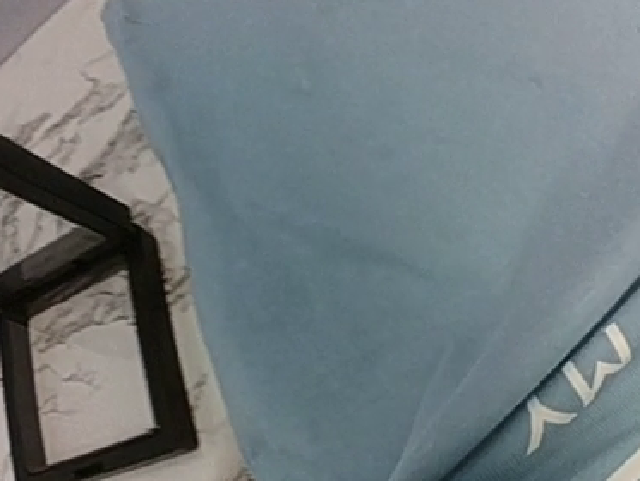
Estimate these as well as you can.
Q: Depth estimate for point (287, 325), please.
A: Maybe 14.9 cm.
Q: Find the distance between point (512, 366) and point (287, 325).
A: That's roughly 5.8 cm.
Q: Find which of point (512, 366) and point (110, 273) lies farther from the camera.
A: Point (110, 273) is the more distant one.
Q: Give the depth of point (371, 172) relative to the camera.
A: Roughly 15.3 cm.
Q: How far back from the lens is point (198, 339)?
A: It's about 15.9 cm away.
